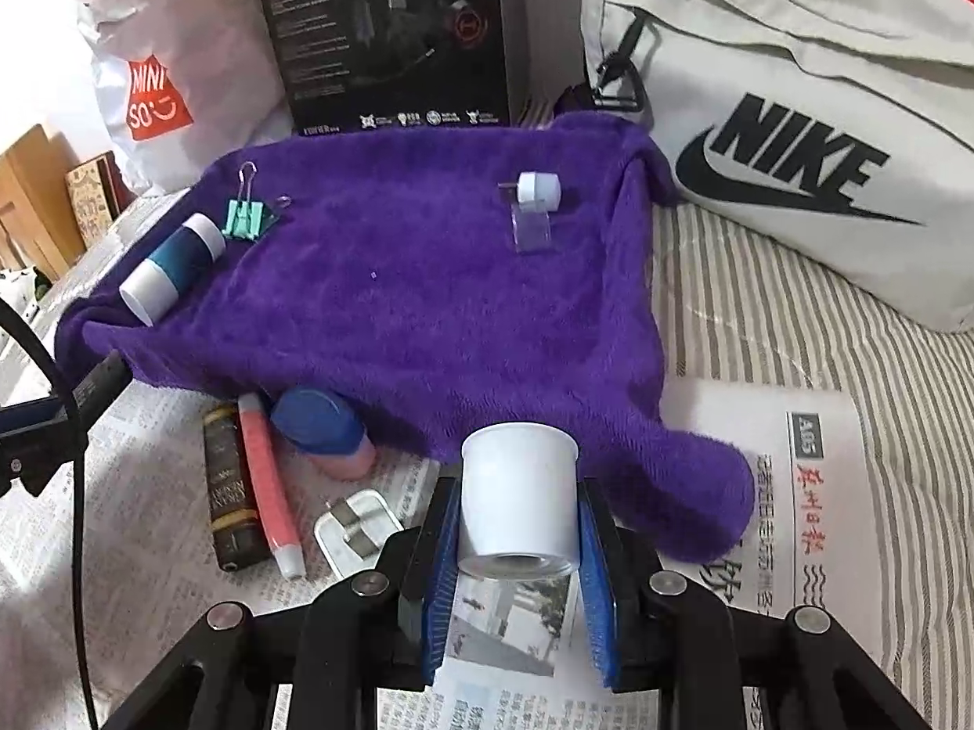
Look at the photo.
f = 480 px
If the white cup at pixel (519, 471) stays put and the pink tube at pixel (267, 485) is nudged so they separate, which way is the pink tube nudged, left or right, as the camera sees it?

left

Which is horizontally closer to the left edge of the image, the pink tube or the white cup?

the pink tube

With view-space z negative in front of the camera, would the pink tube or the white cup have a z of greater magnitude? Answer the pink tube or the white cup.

the pink tube

